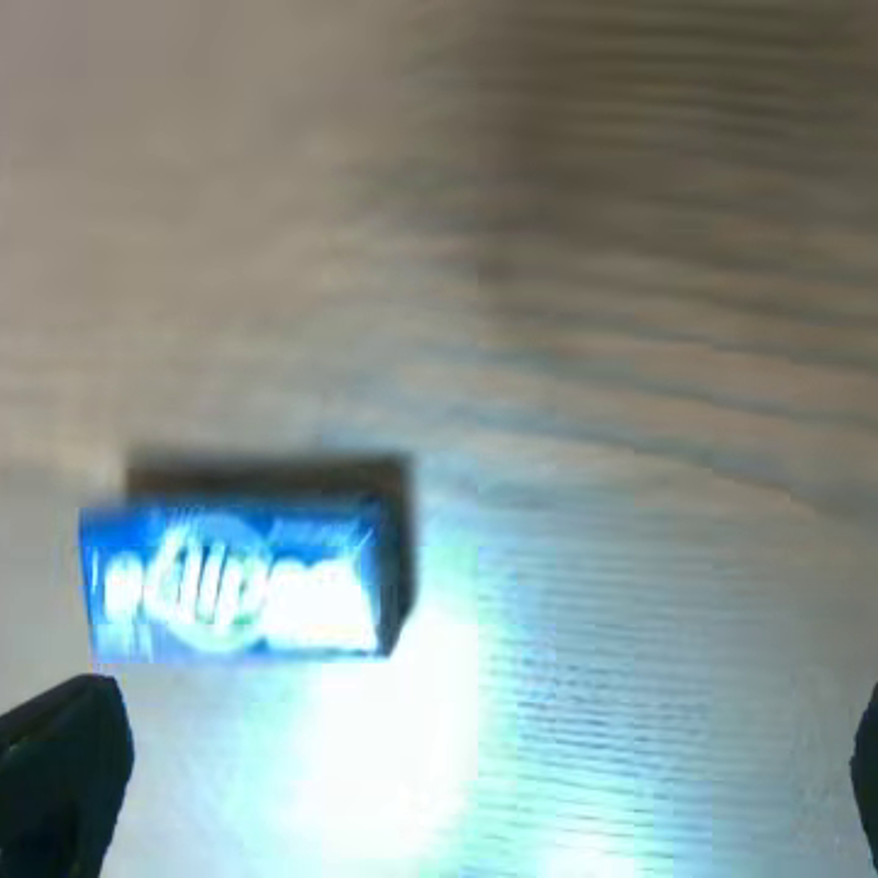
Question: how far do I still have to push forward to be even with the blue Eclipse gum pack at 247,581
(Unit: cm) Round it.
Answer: about 8cm

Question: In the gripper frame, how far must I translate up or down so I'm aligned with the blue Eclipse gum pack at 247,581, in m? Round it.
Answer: down 0.04m

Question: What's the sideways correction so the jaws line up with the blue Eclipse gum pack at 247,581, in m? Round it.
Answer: left 0.06m

